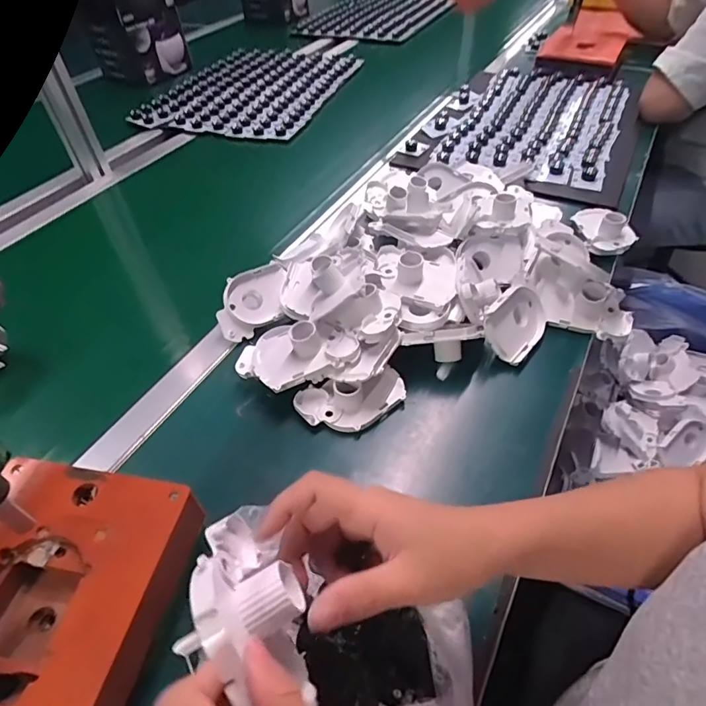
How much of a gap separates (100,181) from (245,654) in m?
0.827

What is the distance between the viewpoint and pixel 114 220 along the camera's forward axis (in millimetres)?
879

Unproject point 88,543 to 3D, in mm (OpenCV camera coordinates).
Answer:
(-179, 129, 321)

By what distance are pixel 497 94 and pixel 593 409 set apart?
0.632 metres

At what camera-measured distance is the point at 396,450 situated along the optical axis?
0.435 metres

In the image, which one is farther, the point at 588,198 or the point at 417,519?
the point at 588,198

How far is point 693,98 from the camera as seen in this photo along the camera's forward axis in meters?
0.791

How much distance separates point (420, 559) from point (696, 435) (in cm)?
66.0

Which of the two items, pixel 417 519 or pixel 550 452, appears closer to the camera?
pixel 417 519

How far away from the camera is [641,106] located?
2.666 ft

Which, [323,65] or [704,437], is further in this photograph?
[323,65]

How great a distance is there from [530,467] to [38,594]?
391 millimetres

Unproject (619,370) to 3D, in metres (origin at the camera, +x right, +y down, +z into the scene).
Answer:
(0.425, 0.028, 0.757)

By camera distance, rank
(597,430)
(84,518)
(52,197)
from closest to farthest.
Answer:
(84,518), (597,430), (52,197)

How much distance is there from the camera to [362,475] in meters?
0.426

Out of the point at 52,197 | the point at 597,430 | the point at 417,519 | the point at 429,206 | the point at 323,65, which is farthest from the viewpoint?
the point at 323,65

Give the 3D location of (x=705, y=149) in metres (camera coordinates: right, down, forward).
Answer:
(0.657, -0.378, 0.885)

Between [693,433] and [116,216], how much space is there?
1019 mm

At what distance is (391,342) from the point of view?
451 mm

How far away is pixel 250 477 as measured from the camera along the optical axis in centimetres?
43.8

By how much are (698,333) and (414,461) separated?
616mm

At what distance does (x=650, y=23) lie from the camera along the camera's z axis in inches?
40.78

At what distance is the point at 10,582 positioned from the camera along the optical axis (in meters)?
0.327
